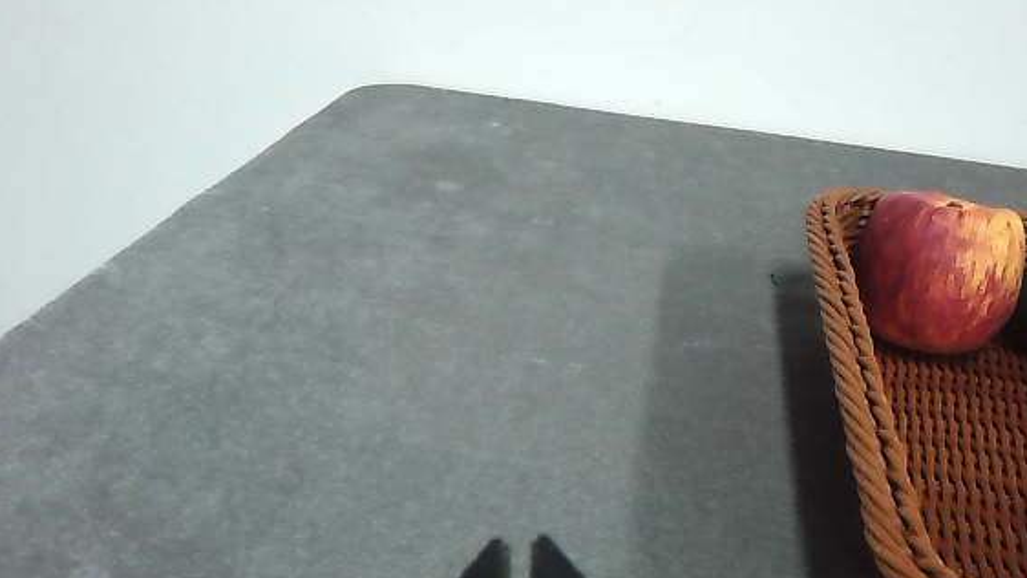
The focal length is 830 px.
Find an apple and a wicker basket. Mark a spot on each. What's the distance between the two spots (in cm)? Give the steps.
Apple: at (940, 256), depth ≈ 35.3 cm
Wicker basket: at (969, 461), depth ≈ 32.4 cm
Offset across the image ≈ 8.3 cm
Depth offset = 35.3 - 32.4 = 2.9 cm
Straight-line distance = sqrt(offset across the image^2 + depth offset^2) = sqrt(8.3^2 + 2.9^2) = 8.8 cm
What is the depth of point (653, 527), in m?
0.294
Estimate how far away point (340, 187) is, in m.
0.523
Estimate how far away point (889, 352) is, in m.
0.387
